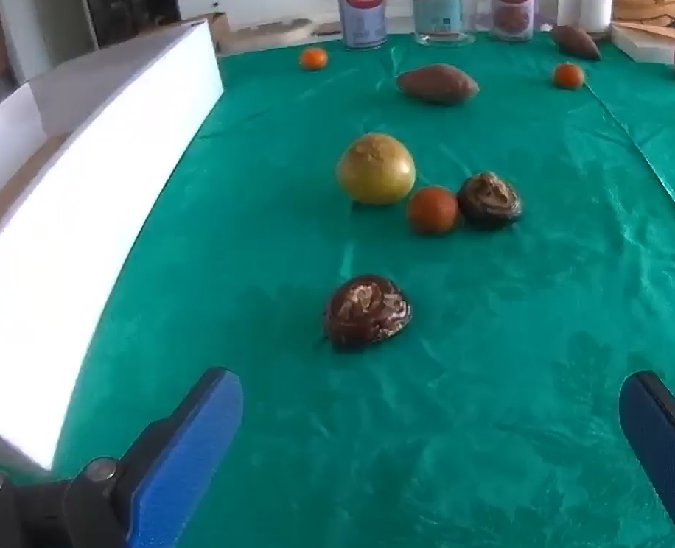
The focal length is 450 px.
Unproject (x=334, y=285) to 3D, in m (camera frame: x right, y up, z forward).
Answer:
(-0.002, -0.007, 0.261)

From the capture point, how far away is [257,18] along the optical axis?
2543 millimetres

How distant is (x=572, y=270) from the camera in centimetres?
23.3

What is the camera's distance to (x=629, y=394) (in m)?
0.09

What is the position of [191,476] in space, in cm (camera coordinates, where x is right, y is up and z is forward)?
(-3.2, -4.2, 8.6)

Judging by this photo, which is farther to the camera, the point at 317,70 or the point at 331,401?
the point at 317,70

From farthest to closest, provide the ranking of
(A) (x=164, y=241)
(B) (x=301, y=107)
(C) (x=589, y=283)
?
(B) (x=301, y=107)
(A) (x=164, y=241)
(C) (x=589, y=283)

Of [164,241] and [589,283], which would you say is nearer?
[589,283]

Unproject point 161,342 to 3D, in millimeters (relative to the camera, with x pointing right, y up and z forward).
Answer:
(-105, -40, 253)

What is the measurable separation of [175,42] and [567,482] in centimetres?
46.6

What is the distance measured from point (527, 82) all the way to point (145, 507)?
0.49 meters

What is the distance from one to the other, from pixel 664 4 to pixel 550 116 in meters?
1.61

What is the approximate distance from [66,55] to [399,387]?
4791 mm

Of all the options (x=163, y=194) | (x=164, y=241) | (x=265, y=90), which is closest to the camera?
(x=164, y=241)

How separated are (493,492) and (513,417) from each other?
3.7cm

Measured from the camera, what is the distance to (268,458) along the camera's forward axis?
19.2 cm

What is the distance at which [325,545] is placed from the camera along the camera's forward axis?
0.16m

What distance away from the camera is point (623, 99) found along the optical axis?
37.6cm

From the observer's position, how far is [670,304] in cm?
20.0

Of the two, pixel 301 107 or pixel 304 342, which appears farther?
pixel 301 107

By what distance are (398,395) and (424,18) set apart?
50.9 centimetres

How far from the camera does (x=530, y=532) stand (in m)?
0.14

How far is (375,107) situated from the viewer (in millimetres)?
422
